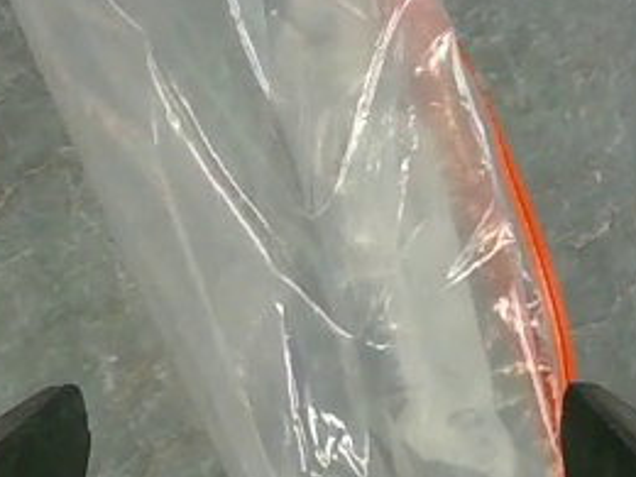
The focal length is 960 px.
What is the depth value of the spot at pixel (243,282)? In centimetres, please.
27.7 centimetres

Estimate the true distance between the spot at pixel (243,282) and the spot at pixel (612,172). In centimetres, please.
24.1 centimetres

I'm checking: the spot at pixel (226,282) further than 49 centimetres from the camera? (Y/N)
N

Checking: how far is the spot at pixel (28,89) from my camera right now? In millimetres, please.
243 millimetres

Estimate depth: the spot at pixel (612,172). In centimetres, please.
45.2 centimetres

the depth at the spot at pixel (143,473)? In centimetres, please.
26.2 centimetres

